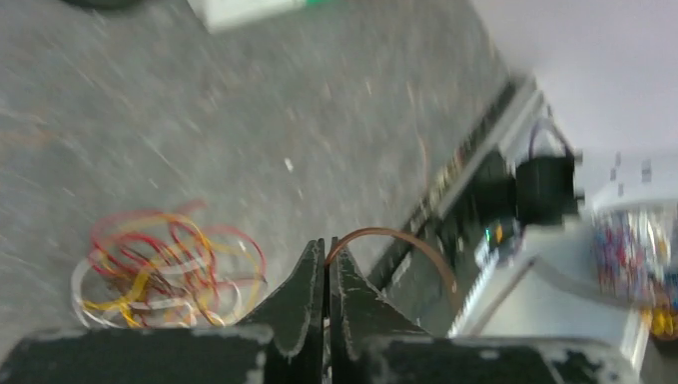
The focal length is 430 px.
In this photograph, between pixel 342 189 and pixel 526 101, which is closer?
pixel 342 189

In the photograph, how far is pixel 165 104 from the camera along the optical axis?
1.245 feet

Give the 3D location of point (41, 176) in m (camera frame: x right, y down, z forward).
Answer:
(-0.222, -0.012, 0.315)

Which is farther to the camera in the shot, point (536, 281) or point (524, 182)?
point (536, 281)

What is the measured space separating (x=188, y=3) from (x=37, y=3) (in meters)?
0.124

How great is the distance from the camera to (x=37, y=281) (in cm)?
30.4

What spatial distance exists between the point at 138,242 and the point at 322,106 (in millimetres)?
242

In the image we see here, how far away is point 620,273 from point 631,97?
0.318m

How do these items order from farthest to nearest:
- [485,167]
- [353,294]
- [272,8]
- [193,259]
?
1. [485,167]
2. [272,8]
3. [193,259]
4. [353,294]

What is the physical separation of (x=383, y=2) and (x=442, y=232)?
31.5cm

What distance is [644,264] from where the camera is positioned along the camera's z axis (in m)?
0.824

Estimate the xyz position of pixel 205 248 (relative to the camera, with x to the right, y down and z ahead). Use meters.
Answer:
(-0.119, 0.050, 0.381)

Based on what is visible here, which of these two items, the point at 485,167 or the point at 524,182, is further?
the point at 485,167

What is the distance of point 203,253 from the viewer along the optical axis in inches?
14.93

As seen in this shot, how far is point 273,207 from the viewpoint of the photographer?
42.8cm

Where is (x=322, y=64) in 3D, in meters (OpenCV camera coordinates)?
(-0.020, -0.146, 0.494)

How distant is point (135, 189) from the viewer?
353 millimetres

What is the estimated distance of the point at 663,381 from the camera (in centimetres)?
252.2

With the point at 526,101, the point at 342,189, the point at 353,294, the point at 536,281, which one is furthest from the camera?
the point at 526,101

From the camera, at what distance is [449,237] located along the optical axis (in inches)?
22.49

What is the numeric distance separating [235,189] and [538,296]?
52.2 cm

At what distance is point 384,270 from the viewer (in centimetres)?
50.6

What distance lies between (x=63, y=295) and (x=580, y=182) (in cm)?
51.2
